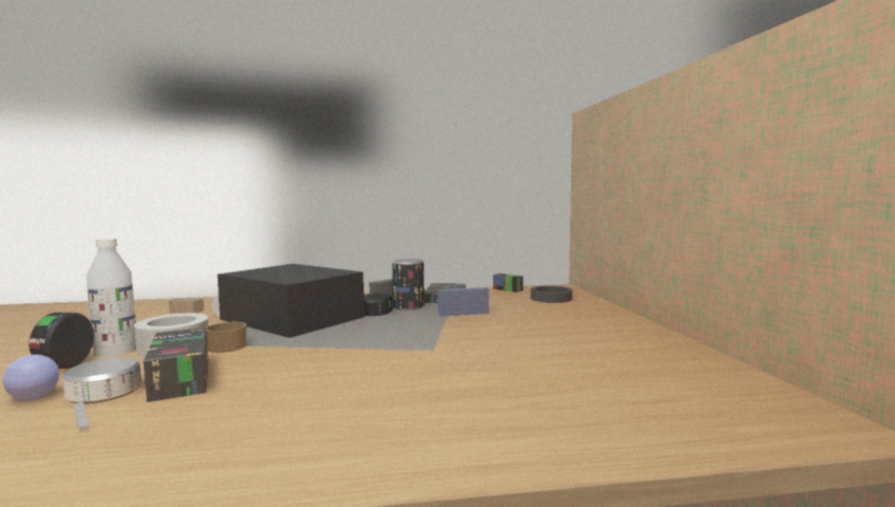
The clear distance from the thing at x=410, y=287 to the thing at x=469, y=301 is 0.072 m.
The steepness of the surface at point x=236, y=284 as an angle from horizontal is 90 degrees.
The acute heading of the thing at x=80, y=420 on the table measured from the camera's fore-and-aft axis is 40 degrees.
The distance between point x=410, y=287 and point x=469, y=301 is 0.141 m.
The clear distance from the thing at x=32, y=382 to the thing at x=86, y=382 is 0.010 m.
